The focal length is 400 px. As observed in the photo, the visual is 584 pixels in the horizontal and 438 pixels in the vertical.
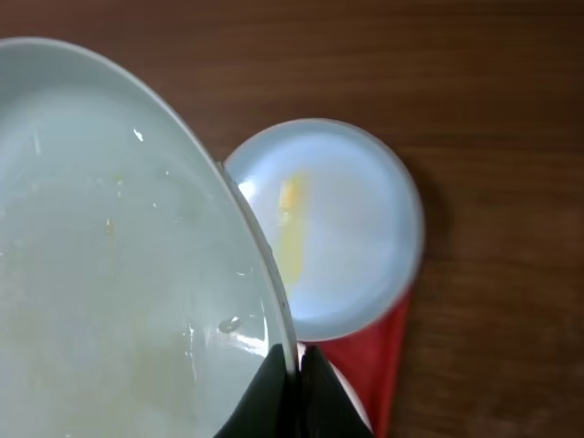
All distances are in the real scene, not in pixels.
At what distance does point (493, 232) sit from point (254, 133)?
237 millimetres

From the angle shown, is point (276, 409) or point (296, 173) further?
point (296, 173)

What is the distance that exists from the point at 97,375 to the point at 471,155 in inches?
12.73

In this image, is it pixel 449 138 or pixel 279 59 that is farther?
pixel 279 59

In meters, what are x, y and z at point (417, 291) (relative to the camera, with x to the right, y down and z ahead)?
(0.107, 0.061, 0.333)

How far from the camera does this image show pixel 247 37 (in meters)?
0.42

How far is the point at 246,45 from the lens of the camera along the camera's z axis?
0.42m

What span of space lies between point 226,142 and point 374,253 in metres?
0.18

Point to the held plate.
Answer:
(69, 257)

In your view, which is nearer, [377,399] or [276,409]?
[276,409]

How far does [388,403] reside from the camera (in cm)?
32.2

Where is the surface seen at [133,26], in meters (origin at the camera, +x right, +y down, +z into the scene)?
(-0.185, -0.225, 0.458)

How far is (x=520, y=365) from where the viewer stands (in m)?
0.31

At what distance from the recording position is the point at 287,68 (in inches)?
15.75

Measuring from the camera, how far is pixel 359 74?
0.38 m

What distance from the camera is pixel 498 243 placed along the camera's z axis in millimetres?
324

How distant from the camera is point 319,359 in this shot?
3.23 inches

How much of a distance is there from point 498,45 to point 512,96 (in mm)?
51
